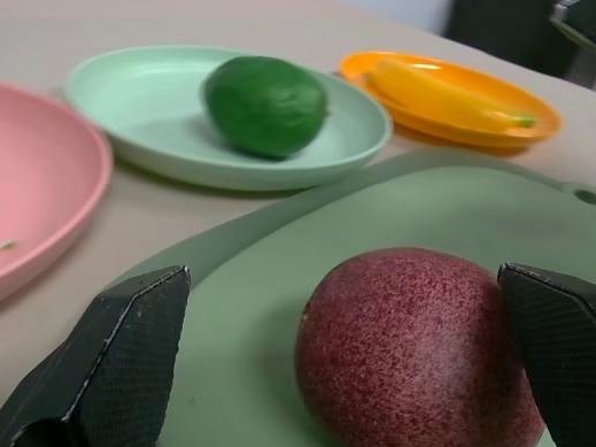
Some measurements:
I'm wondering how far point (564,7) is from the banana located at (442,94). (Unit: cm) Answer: 17.5
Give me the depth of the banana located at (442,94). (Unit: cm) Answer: 35.7
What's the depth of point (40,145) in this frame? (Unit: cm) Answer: 22.8
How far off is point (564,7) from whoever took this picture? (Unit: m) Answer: 0.183
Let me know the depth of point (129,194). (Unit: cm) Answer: 22.0
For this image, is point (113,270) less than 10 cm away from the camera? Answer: No
